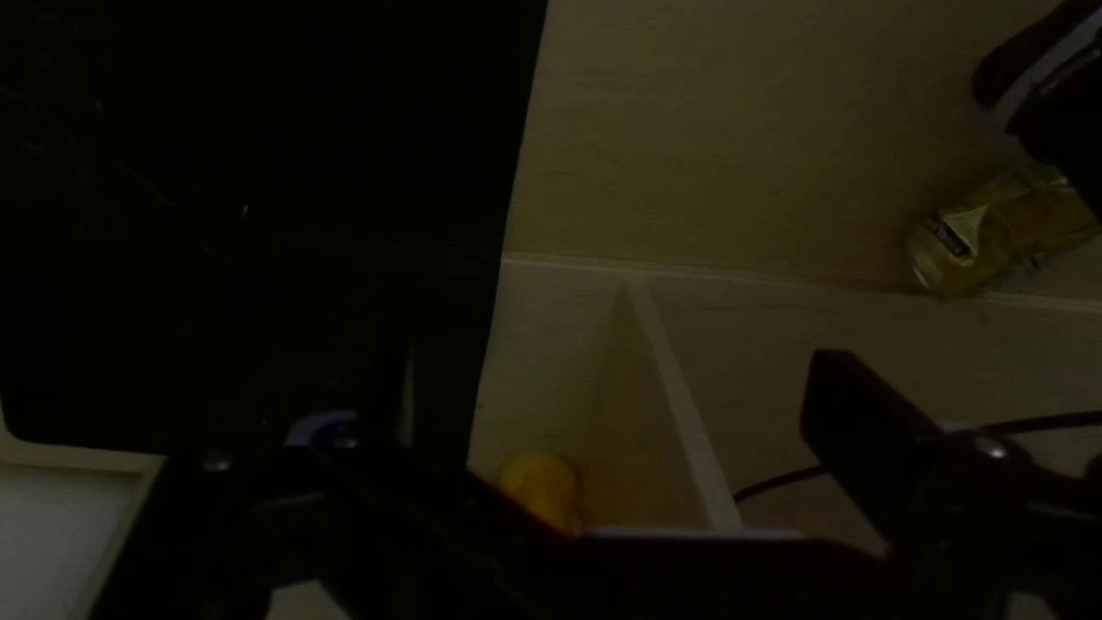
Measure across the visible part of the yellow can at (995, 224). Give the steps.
Real size ≈ 6.2 cm
Edges: (978, 187), (1015, 268)
Size in pixels = √((1015 - 978)² + (268 - 187)²) = 89 px
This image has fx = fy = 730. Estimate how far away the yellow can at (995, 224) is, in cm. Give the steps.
Depth = focal length × real size / size in pixels = 730 × 6.2 / 89 = 50.9 cm
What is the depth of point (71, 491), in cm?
68.0
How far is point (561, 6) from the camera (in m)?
0.47
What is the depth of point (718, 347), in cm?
60.8
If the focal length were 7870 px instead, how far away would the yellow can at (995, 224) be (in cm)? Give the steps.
Depth = focal length × real size / size in pixels = 7870 × 6.2 / 89 = 548.2 cm
